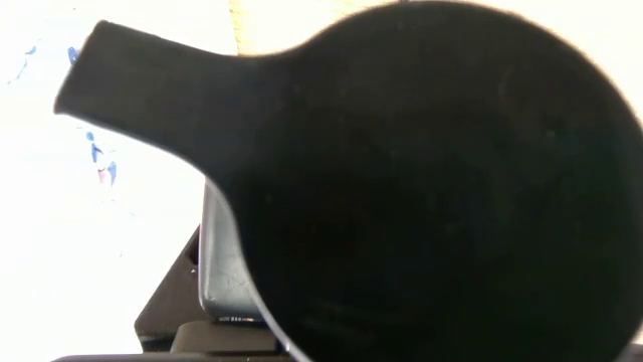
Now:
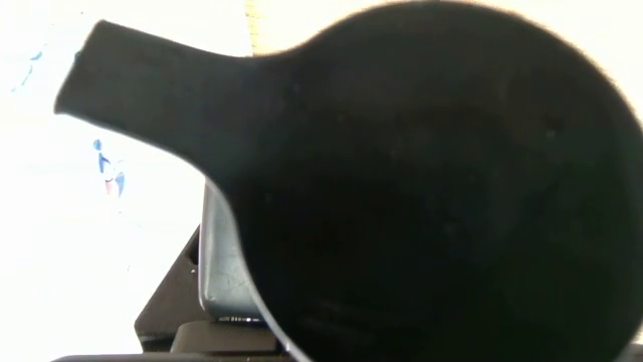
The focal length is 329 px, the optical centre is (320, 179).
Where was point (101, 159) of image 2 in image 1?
[94, 149]
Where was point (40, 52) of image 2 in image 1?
[34, 47]
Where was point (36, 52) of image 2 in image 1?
[31, 47]
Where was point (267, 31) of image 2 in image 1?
[251, 26]
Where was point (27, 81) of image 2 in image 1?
[23, 75]
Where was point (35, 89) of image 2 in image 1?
[31, 83]
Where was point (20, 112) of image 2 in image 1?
[16, 104]
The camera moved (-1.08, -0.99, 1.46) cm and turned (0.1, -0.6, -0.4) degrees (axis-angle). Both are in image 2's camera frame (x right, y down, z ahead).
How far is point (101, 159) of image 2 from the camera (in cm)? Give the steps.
In image 1: (94, 149)
Lens distortion: small
Corrected for the turn = (94, 149) rotated by (-0.1, 0.6, 0.4) degrees = (99, 148)
Shift in y = 148 - 159 = -11 px
Pixels from centre = 148 - 179 = -31 px
Depth = (focal length * move down - pixels from centre * move ahead) / shift = (329 * (-0.99) - (-31) * 1.46) / (-11) = (-325.71 - (-45.26)) / (-11) = -280.45 / (-11) = 25.5 cm
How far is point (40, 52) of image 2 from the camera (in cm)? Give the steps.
In image 1: (34, 47)
Lens distortion: small
Corrected for the turn = (34, 47) rotated by (-0.1, 0.6, 0.4) degrees = (41, 47)
Shift in y = 47 - 52 = -5 px, too small to triangulate
Depth by eye ≈ 23.6 cm
